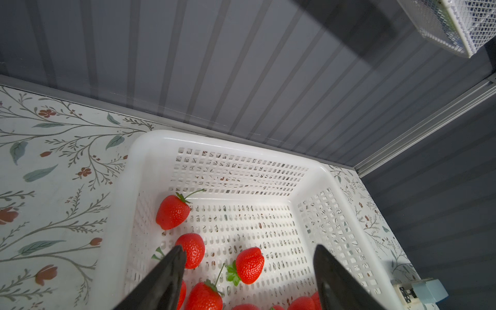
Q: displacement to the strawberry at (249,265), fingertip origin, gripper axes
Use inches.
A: 0.1 in right; 5.8 in down; 3.4 in forward
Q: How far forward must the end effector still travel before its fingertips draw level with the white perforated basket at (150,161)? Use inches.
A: 4.4 in
